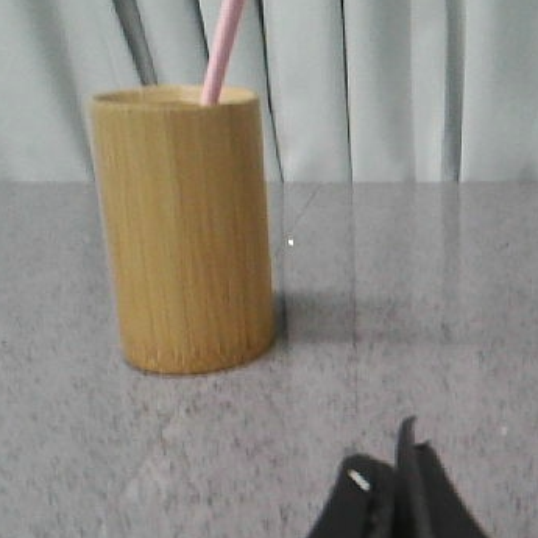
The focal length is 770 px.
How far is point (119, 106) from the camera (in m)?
0.339
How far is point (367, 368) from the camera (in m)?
0.387
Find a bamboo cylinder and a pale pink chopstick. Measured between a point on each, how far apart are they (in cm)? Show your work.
Bamboo cylinder: at (180, 162), depth ≈ 34.5 cm
Pale pink chopstick: at (223, 49), depth ≈ 33.4 cm
Difference across the image ≈ 5.2 cm
Depth difference = 34.5 - 33.4 = 1.1 cm
Distance = √(difference across the image² + depth difference²) = √(5.2² + 1.1²) = 5.3 cm
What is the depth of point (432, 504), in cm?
9.5
